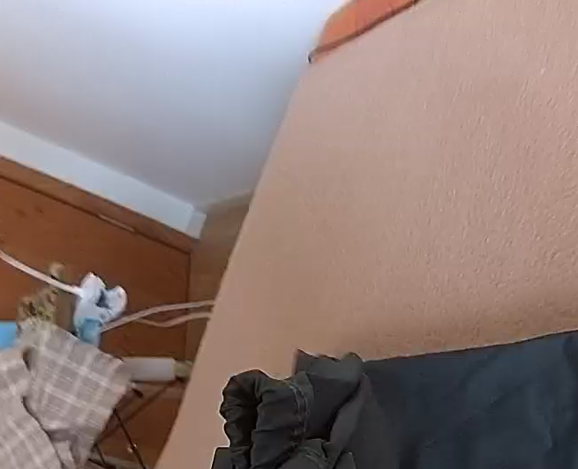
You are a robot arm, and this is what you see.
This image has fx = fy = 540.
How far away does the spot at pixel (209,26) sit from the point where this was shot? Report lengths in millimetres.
735 mm or so.
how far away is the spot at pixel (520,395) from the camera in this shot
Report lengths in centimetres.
About 20.3 cm from the camera.
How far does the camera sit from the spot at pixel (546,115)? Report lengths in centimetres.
Somewhere near 26.9 cm.
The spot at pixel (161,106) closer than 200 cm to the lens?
yes
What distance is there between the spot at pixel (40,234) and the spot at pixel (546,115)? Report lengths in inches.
Just about 55.5 in.
